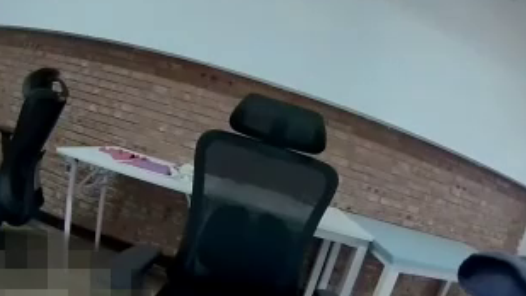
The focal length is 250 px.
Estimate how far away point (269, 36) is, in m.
1.43
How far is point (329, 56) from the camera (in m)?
1.48
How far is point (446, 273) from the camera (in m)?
1.01
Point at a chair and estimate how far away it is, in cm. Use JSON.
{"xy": [251, 225], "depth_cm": 84.2}
